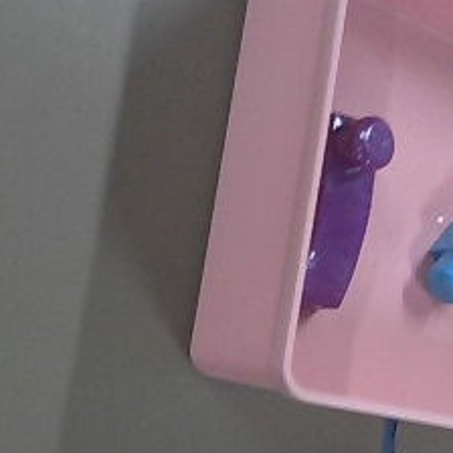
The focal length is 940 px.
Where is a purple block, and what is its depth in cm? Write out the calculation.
Pixel: (360, 142)
Edges: (330, 306), (365, 117)
Size in the image = sqrt((365 - 330)^2 + (306 - 117)^2) = 192 px
Real size ≈ 9.7 cm
Depth = focal length * real size / size in the image = 940 * 9.7 / 192 = 47.5 cm
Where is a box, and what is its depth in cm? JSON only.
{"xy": [405, 5], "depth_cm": 53.7}
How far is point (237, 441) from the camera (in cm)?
48.5
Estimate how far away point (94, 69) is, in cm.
44.7
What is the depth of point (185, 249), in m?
0.47
